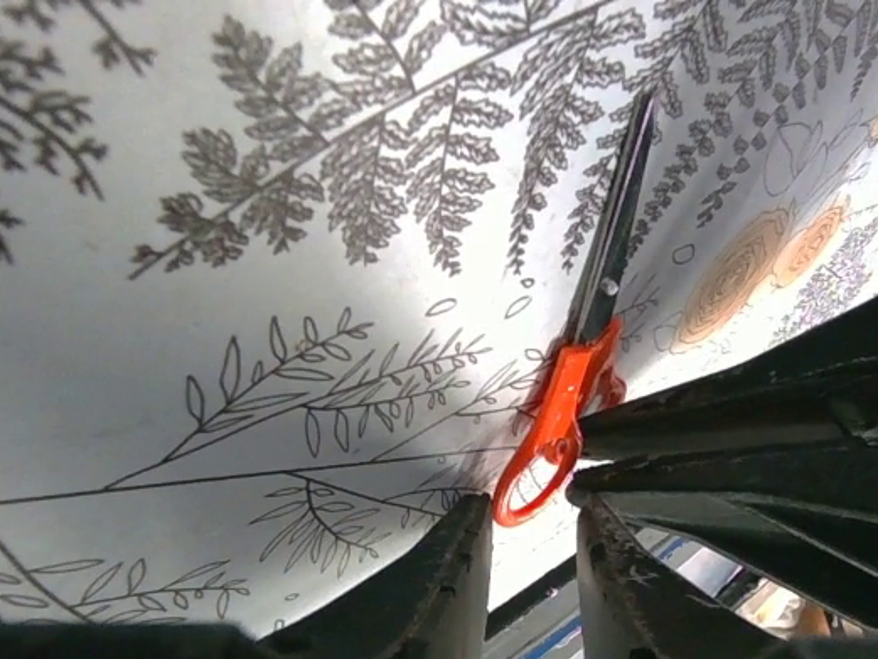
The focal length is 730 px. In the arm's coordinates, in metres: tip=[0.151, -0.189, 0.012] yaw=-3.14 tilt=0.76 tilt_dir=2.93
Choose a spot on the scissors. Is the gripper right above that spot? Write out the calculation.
Scissors: at (580, 380)
Spot straight below the gripper: (512, 488)
Offset right in the picture ≈ 0.016 m
Offset up in the picture ≈ 0.025 m
Picture right, in the arm's axes = (cos(yaw), sin(yaw)) = (cos(-3.14), sin(-3.14)) = (-1.000, -0.002)
Picture up, in the arm's axes = (-sin(yaw), cos(yaw)) = (0.002, -1.000)
Move = offset right · picture right + offset up · picture up = 0.016 · (-1.000, -0.002) + 0.025 · (0.002, -1.000) = (-0.016, -0.025) m
Target = tip + move = (0.151, -0.189) + (-0.016, -0.025) = (0.135, -0.214) m
Length of the move = √((-0.016)² + (-0.025)²) = 0.030 m
Lined up (within 0.02 m)? 0.030 ≥ 0.02, so no
